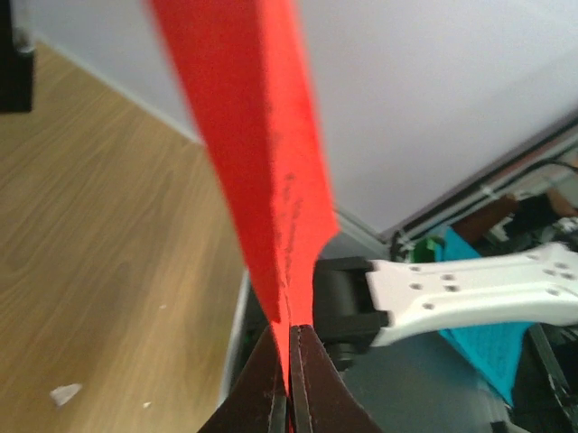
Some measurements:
<question>Depth of the point at (441, 50) from the viewer? A rough figure will do. Write numbers in words.</question>
<answer>forty-four centimetres</answer>
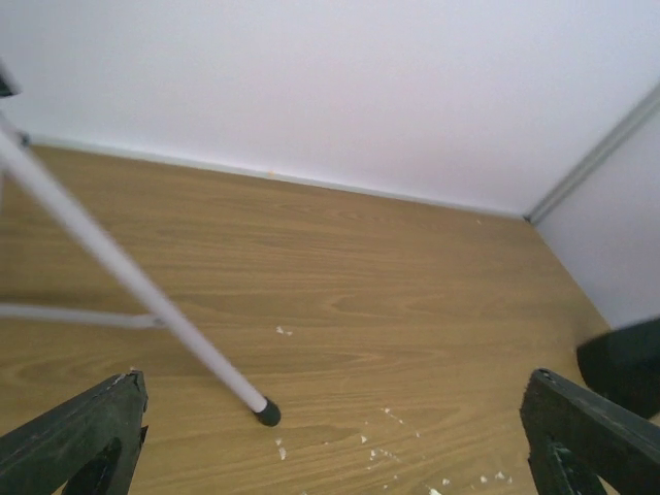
<question>Depth of the point at (616, 371) from the viewer? A rough figure will do. Write numbers in words.</question>
<answer>fifty-six centimetres</answer>
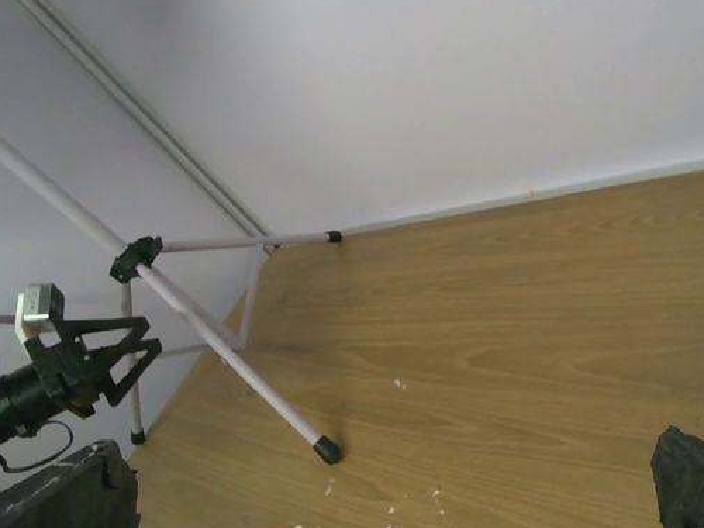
<question>Depth of the point at (240, 235) from the viewer? A rough figure will do. Write numbers in words.</question>
<answer>one hundred five centimetres</answer>
